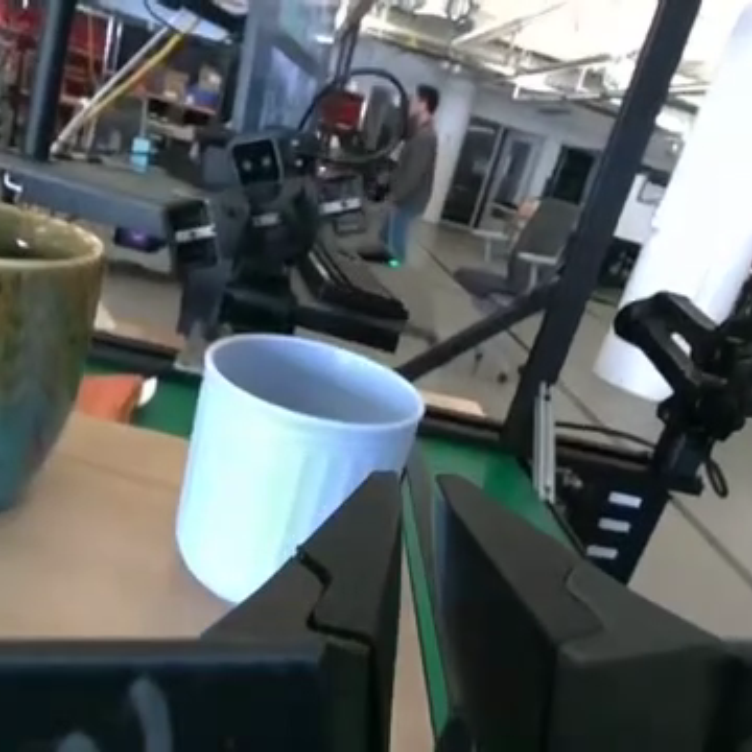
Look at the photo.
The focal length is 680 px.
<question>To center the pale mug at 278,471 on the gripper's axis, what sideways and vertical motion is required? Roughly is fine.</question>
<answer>left by 4 centimetres / down by 6 centimetres</answer>
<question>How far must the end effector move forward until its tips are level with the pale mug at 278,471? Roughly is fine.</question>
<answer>13 centimetres</answer>
